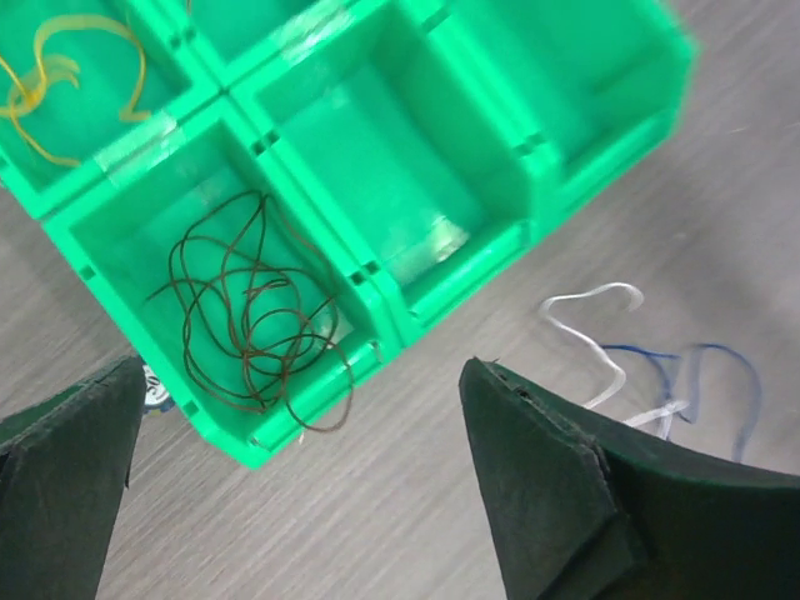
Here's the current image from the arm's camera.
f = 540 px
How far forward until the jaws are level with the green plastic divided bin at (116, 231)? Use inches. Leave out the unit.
6.4
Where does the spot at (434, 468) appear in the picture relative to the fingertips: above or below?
below
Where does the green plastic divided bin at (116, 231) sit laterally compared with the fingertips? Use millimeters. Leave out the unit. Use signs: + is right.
-121
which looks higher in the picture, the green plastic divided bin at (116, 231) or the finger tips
the green plastic divided bin at (116, 231)
